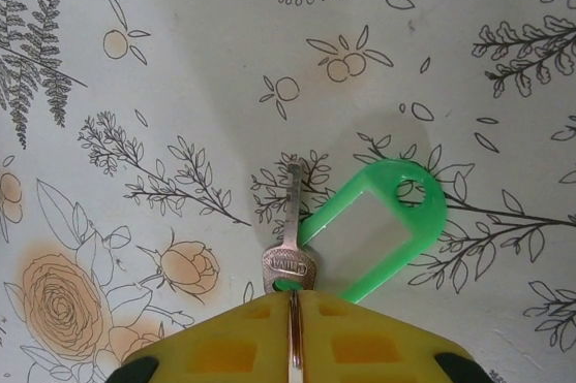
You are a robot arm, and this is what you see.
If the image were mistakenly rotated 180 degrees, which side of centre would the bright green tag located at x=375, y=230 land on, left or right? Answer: left
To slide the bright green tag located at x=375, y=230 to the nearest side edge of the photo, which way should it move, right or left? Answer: right
